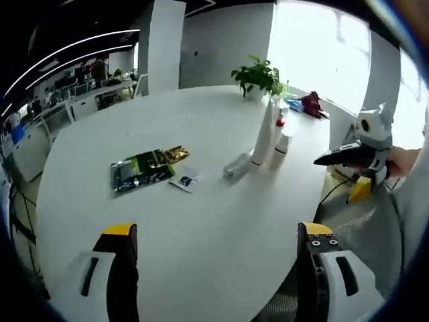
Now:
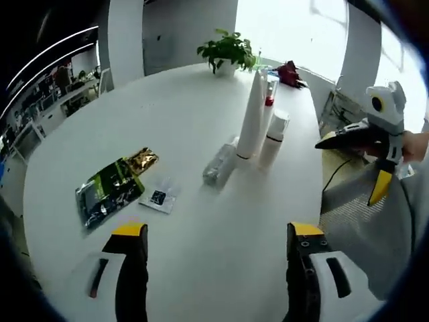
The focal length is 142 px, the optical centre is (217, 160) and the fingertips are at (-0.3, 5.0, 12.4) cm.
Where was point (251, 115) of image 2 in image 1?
[264, 132]
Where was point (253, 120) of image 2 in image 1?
[265, 135]
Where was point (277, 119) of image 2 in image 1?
[283, 136]
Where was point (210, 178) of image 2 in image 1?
[229, 174]
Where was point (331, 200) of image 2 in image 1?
[326, 209]
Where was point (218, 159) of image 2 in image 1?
[236, 162]
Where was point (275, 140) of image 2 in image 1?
[281, 152]
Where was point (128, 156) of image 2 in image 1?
[164, 149]
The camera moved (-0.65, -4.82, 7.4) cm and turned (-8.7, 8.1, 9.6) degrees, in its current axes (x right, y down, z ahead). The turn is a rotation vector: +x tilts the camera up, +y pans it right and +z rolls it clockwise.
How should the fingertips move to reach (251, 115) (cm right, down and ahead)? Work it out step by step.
In image 1: (264, 132)
Lens distortion: too large to triangulate
Depth by eye ≈ 18.7 cm
Right of the camera ≈ 4.8 cm
Down from the camera ≈ -6.3 cm
Offset = (right, down, depth) − fingertips = (4.8, -6.3, 18.7) − (-0.3, 5.0, 12.4) = (5.1, -11.3, 6.3) cm
Between the fingers? no
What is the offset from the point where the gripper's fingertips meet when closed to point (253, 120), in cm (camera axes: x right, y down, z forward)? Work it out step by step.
In image 1: (265, 135)
Lens distortion: too large to triangulate
Depth by eye ≈ 19.2 cm
Right of the camera ≈ 5.2 cm
Down from the camera ≈ -5.7 cm
Offset = (right, down, depth) − fingertips = (5.2, -5.7, 19.2) − (-0.3, 5.0, 12.4) = (5.5, -10.7, 6.8) cm
Between the fingers? no
